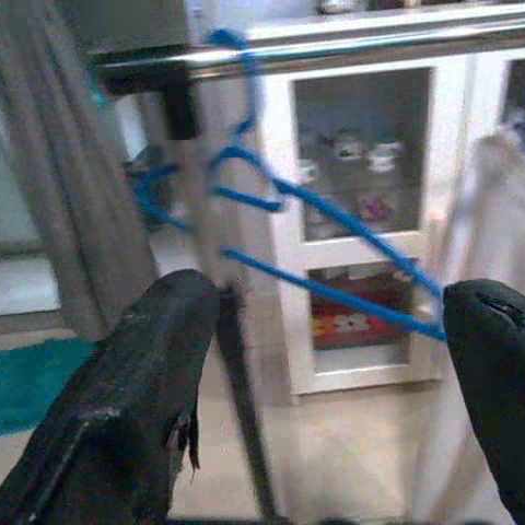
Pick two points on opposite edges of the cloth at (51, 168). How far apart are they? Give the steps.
Real size ≈ 20.1 cm
Endpoints: (19, 179), (109, 150)
Size in the image = √((109 - 19)² + (179 - 150)²) = 95 px
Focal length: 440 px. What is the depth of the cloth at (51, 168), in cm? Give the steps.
Distance from the camera = focal length × real size / size in the image = 440 × 20.1 / 95 = 93.1 cm
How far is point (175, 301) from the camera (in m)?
0.083
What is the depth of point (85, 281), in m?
1.098
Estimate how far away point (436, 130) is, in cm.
76.4
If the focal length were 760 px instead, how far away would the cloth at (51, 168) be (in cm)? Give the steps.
Distance from the camera = focal length × real size / size in the image = 760 × 20.1 / 95 = 160.8 cm
